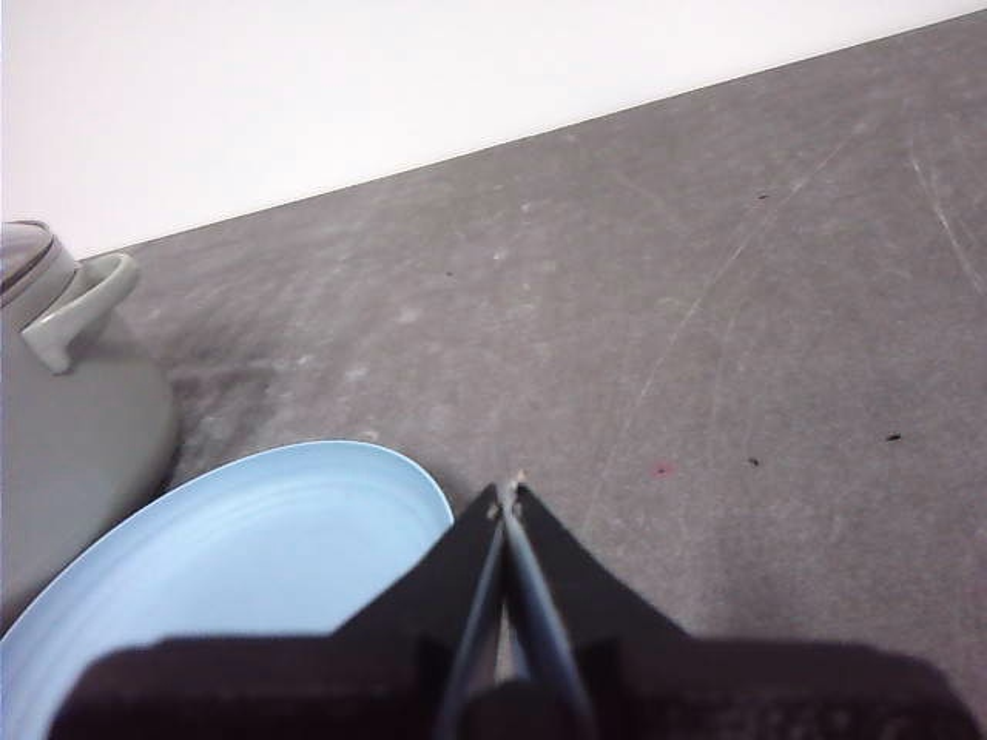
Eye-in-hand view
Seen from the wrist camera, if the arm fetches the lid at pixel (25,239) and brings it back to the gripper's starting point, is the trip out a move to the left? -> yes
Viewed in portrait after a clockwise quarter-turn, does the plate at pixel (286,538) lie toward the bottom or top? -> top
